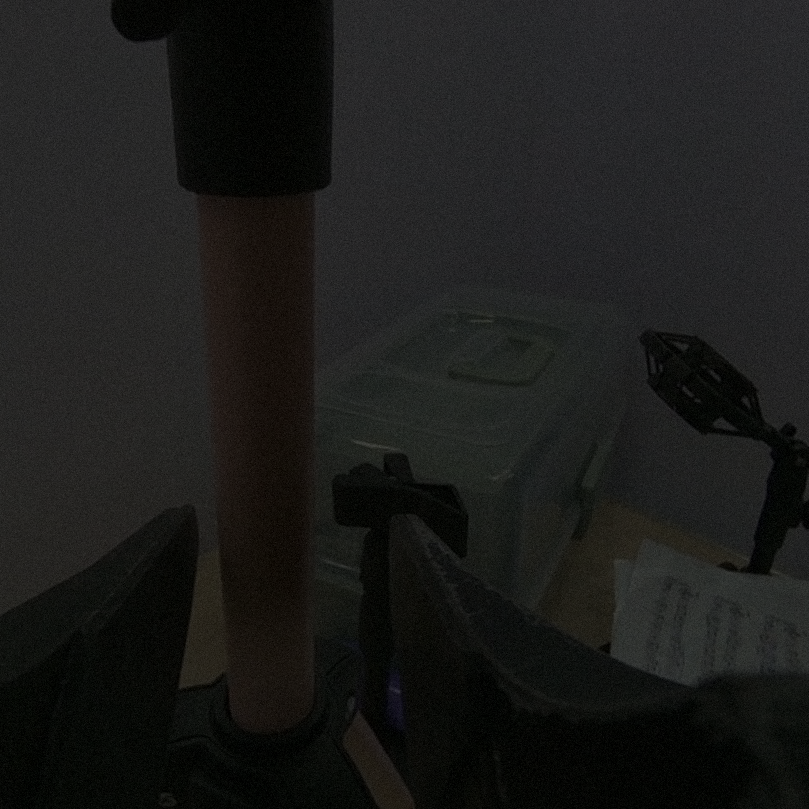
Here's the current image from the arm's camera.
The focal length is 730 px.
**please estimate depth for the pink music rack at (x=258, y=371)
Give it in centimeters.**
The depth is 11.9 centimeters.

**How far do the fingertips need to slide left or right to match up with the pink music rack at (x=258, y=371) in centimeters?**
Best guess: 0.4 centimeters to the left.

